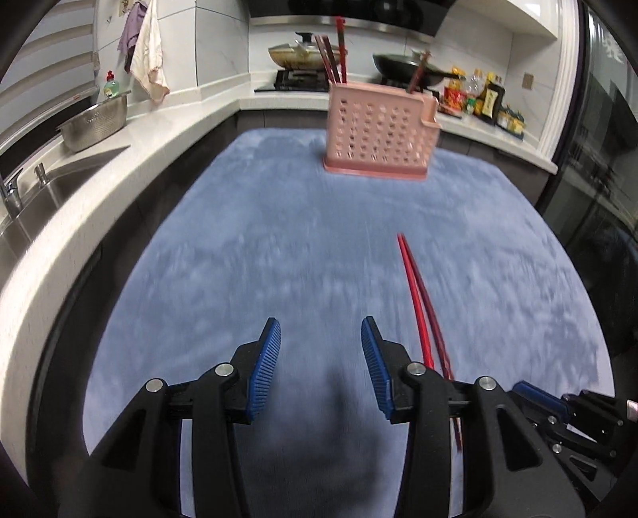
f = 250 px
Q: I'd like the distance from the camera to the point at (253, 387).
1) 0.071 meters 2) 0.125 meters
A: 1)
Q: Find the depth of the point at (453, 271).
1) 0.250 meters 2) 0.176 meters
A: 1)
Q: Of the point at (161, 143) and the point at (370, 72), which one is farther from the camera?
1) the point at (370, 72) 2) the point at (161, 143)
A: 1)
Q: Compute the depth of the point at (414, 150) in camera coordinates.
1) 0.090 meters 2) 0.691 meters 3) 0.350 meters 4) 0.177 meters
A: 3)
